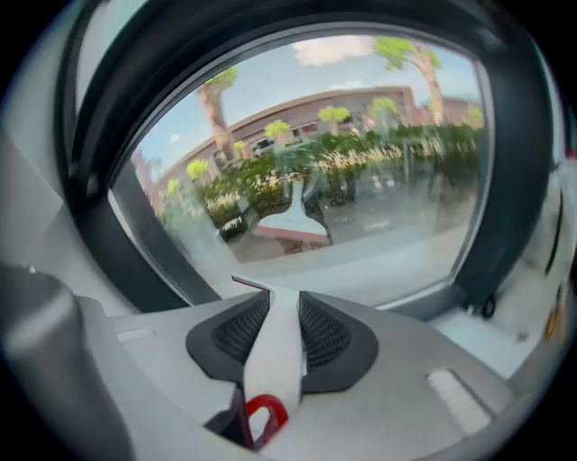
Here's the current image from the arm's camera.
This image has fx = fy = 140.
- Give me the range from the camera to the surface at (344, 304). [centimeters] Answer in JSON.
- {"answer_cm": 8.0}
- In terms of distance to the camera, which is greater: the surface at (335, 347) or the surface at (279, 323)? Answer in JSON.
- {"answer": "surface at (279, 323)"}
- distance camera the surface at (169, 280)
[centimeters] Answer in JSON.
- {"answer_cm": 34.0}
- What's the camera's distance to the surface at (215, 309) in centimeters? Answer in JSON.
- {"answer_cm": 7.0}
- Need depth of the surface at (169, 269) from the camera. [centimeters] Answer in JSON.
- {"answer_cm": 34.9}
